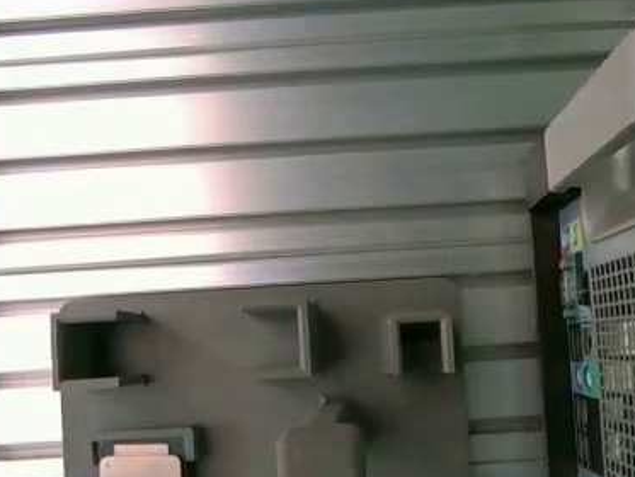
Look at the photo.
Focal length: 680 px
### I need to know which of pixel column 365, row 57 and pixel column 397, row 353 is farther from the camera.
pixel column 365, row 57

### For the log: distance between pixel column 397, row 353 and pixel column 28, row 138?
24.3 centimeters

### I'd like to know the distance between pixel column 184, row 406 and pixel column 19, row 421.
9.5 centimeters

### What distance separates pixel column 19, row 421 from the camera?
37.4 centimeters

### Along the viewing direction, how far away is pixel column 28, row 138?
39.8 centimeters

### Find the distance between pixel column 125, row 409 and the camera.
36.3 centimeters

### How far from the camera would you say pixel column 184, row 406 is?
36.2 centimeters

### Distance of pixel column 285, row 382 relative to pixel column 365, row 57?
18.6 centimeters

